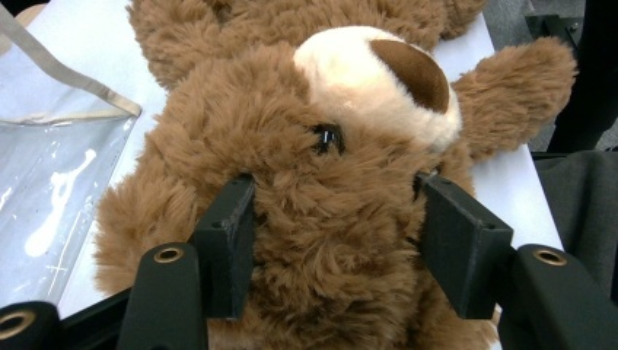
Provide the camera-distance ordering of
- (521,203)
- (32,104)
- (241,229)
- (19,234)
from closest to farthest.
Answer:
1. (241,229)
2. (521,203)
3. (19,234)
4. (32,104)

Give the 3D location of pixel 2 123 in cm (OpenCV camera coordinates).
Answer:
(-27.8, -4.7, 28.5)

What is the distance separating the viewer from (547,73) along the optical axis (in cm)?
16.3

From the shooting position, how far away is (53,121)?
27.6cm

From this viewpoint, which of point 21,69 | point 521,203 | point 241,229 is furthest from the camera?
point 21,69

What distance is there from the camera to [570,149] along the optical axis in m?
0.437

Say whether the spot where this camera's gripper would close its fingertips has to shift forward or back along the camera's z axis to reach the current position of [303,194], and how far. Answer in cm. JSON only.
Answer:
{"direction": "back", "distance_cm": 2.5}

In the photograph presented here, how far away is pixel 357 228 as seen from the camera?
0.087 metres

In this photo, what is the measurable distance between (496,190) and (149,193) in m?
0.183

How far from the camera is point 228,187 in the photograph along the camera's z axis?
8.8cm

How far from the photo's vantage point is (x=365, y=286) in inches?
3.38

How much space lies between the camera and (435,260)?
0.085 meters

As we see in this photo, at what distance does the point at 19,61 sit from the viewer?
1.101 feet

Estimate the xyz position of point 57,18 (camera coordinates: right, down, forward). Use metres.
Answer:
(-0.301, -0.188, 0.376)

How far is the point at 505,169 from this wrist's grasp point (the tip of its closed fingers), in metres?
0.135

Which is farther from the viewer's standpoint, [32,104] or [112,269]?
[32,104]

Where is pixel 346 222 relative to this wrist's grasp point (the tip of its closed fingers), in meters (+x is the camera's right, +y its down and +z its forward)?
(0.001, 0.006, -0.027)

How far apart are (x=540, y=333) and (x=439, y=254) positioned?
0.032 metres

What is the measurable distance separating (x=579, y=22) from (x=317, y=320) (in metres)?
1.584

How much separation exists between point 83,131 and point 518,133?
1.040 ft

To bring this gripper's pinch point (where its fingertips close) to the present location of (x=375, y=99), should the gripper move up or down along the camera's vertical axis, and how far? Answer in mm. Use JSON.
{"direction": "up", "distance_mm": 29}

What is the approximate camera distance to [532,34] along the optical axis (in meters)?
1.195

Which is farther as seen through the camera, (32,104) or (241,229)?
(32,104)

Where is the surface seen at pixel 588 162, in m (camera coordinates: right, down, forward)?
(0.269, -0.012, 0.303)

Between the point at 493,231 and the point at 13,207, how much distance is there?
307 mm

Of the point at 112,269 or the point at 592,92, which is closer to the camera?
the point at 112,269

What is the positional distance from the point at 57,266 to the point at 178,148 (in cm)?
17.4
